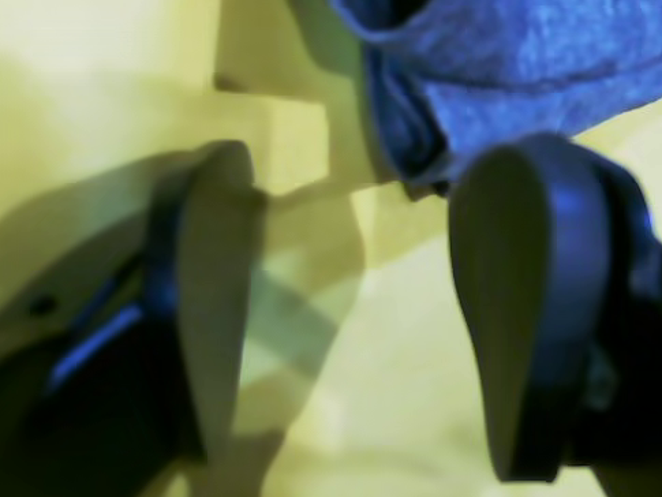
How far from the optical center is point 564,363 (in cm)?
8.3

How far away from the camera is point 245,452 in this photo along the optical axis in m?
0.144

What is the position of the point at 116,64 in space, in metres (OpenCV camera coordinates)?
(-0.032, -0.028, 0.115)

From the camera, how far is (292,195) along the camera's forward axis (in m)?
0.136

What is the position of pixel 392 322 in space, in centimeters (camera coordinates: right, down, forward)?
(1.3, 1.6, 15.5)

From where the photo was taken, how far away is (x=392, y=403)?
0.527ft

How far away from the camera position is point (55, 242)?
0.117 meters

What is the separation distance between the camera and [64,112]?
0.112m

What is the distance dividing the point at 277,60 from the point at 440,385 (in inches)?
3.21

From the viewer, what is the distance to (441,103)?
0.130 metres

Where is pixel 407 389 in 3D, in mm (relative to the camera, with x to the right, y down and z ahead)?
(17, 31, 162)

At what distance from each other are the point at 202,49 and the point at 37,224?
37mm

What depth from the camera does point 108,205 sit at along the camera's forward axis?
120 mm

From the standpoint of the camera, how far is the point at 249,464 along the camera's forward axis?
0.145 meters
